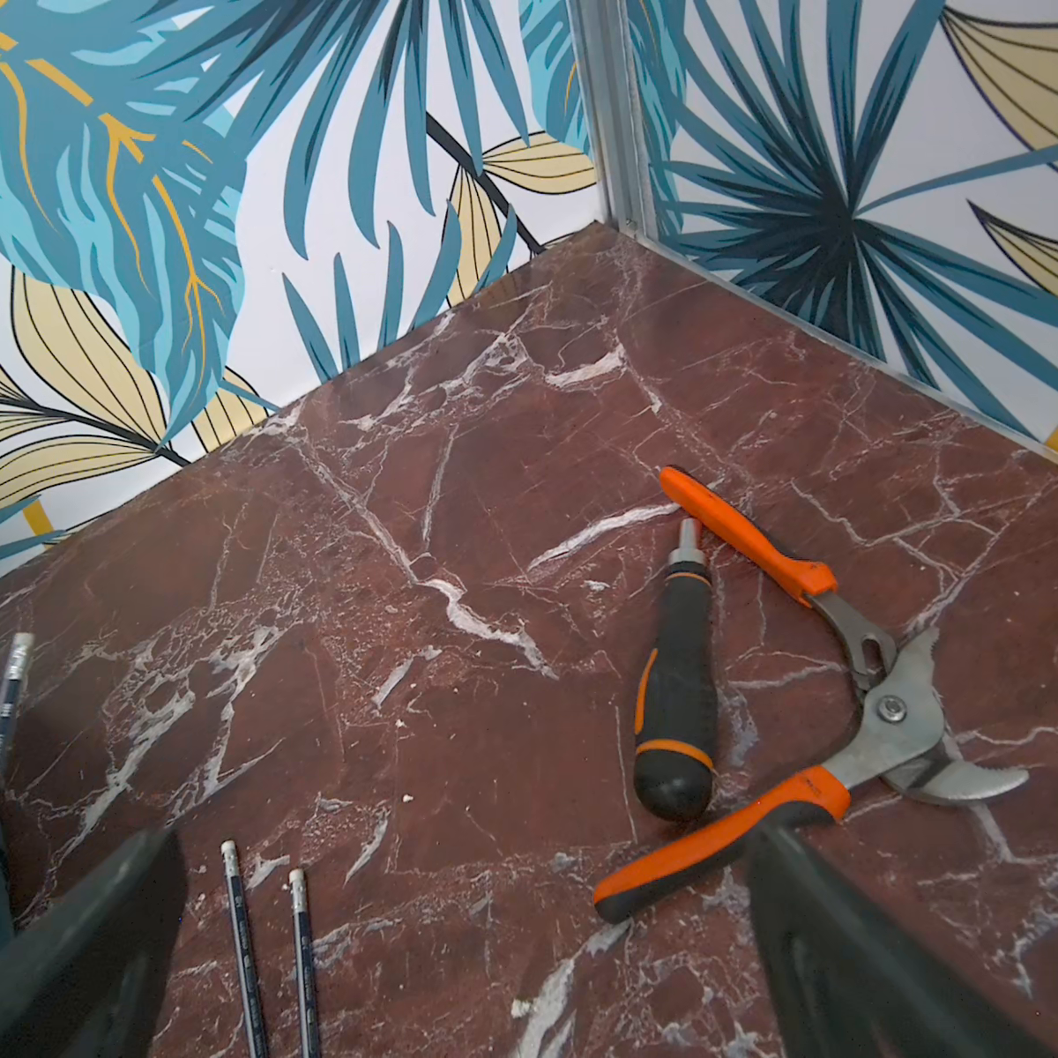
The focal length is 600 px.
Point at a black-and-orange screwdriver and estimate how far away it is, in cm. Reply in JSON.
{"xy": [675, 697], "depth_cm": 26.4}
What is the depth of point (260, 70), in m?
0.480
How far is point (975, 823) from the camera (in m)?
0.231
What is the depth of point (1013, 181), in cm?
30.6
